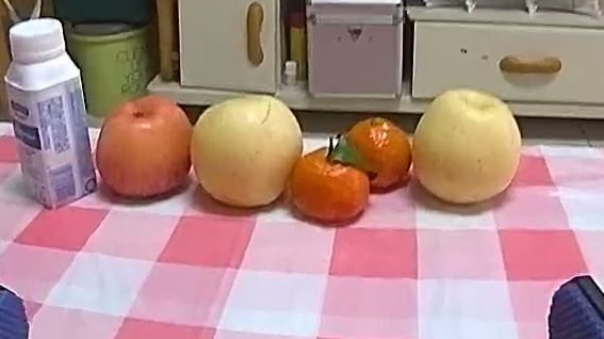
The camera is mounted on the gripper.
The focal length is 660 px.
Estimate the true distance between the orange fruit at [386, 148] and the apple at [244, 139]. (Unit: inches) 4.1 inches
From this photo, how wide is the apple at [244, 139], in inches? 3.0 inches
